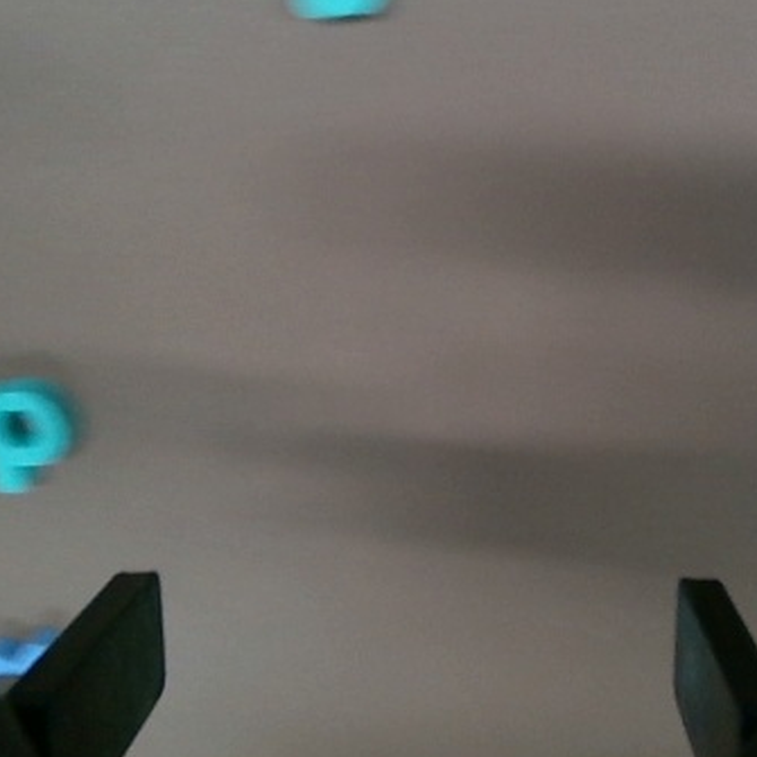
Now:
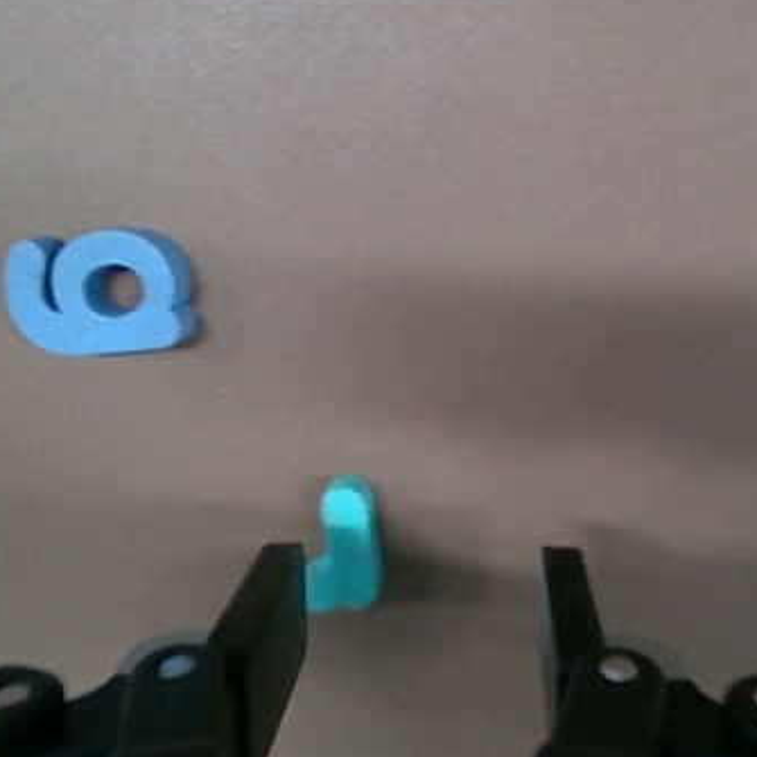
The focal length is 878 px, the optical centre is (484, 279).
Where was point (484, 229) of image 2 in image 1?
out of view
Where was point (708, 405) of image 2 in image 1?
out of view
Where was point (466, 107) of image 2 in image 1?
out of view
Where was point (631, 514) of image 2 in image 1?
out of view
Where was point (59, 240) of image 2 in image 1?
out of view
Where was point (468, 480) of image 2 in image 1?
out of view
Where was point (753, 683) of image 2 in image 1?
on the gripper
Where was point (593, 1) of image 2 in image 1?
out of view
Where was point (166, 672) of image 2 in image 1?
on the gripper
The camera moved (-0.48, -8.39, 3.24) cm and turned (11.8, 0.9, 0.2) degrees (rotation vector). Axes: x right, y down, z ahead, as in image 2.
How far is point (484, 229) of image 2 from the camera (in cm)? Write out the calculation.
Match in image 1: out of view, so can't triangulate
Estimated depth ≈ 17.1 cm
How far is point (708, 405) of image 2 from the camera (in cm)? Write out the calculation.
Match in image 1: out of view, so can't triangulate
Estimated depth ≈ 17.6 cm
